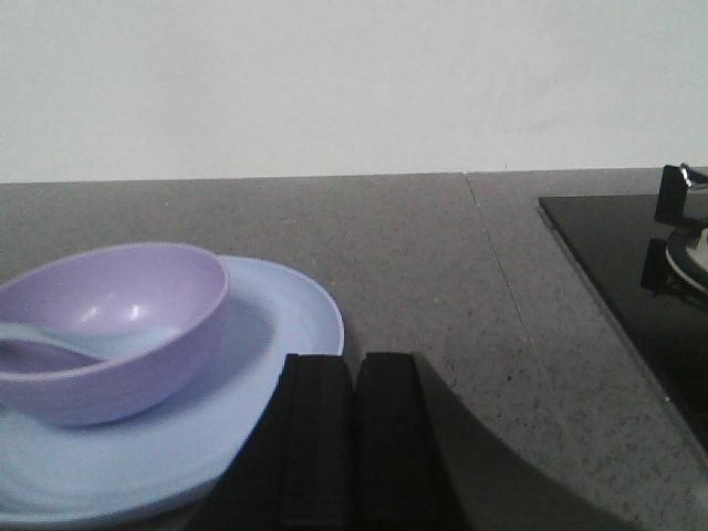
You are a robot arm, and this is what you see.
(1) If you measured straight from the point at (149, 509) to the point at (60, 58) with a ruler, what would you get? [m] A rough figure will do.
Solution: 0.57 m
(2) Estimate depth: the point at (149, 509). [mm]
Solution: 217 mm
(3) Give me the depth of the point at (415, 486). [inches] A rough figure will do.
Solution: 3 in
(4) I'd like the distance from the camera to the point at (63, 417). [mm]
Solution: 250 mm
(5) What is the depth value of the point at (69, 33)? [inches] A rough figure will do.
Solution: 24 in
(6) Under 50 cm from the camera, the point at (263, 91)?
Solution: No
